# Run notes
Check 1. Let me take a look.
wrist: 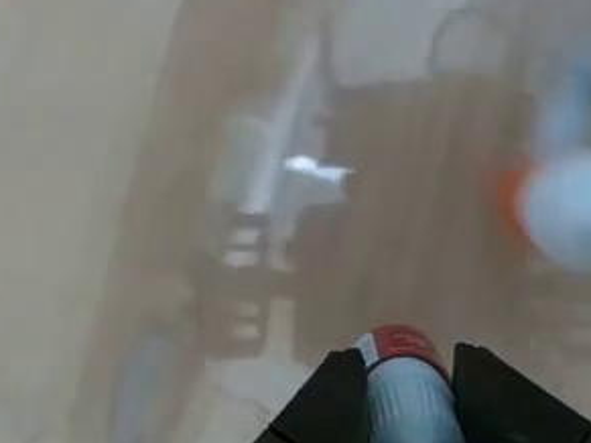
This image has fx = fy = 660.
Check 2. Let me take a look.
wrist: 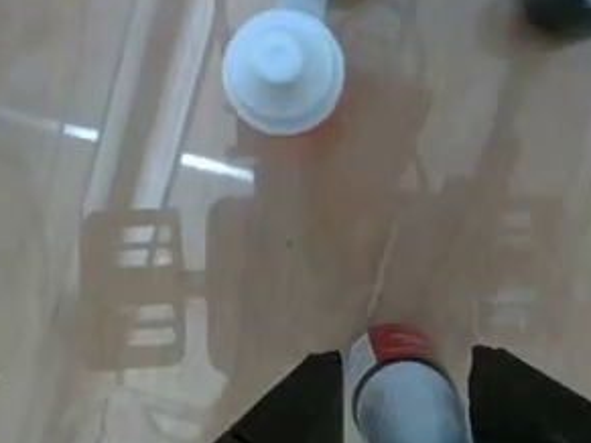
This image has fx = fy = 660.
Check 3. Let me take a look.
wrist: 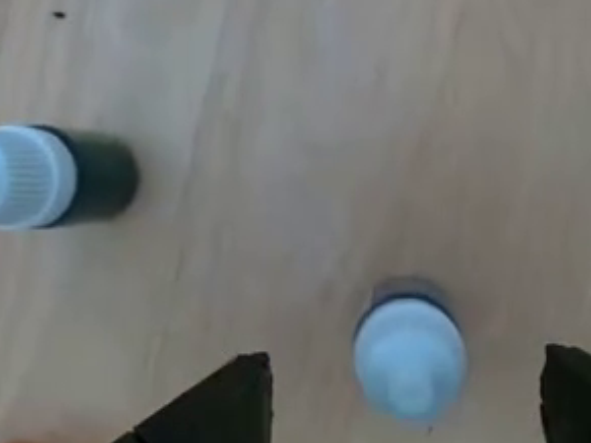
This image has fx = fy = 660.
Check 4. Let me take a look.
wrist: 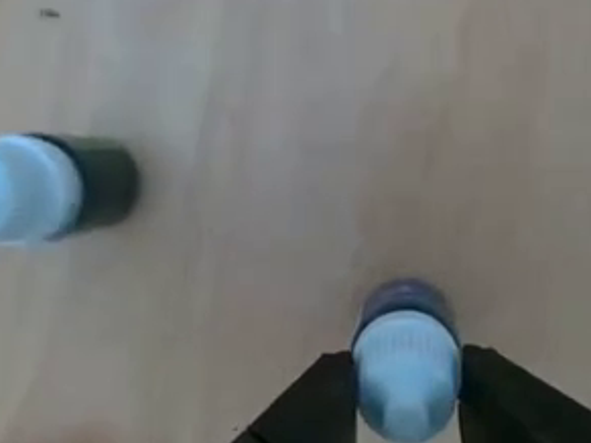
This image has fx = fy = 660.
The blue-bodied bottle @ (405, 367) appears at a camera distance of 10 centimeters.
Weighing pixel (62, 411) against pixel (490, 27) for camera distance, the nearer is pixel (490, 27).
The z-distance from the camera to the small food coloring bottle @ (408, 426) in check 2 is 9 centimeters.
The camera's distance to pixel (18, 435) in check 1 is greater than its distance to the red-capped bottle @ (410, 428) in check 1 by 6 centimeters.
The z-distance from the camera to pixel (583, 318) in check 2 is 12 centimeters.
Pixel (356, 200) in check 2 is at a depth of 12 centimeters.
